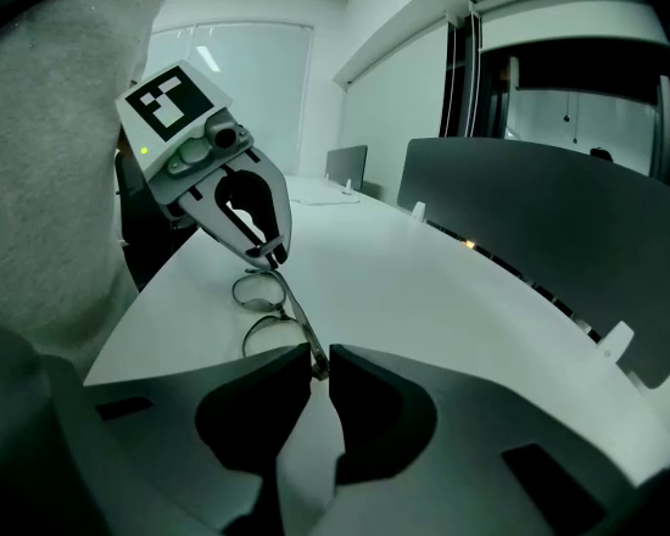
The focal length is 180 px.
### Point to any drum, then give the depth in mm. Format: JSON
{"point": null, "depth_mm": null}

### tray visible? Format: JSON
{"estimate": false}

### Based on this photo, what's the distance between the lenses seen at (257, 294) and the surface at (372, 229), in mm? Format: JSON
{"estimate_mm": 312}

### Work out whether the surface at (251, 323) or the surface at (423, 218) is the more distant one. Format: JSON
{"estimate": "surface at (423, 218)"}

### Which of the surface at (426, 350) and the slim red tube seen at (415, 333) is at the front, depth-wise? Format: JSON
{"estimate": null}

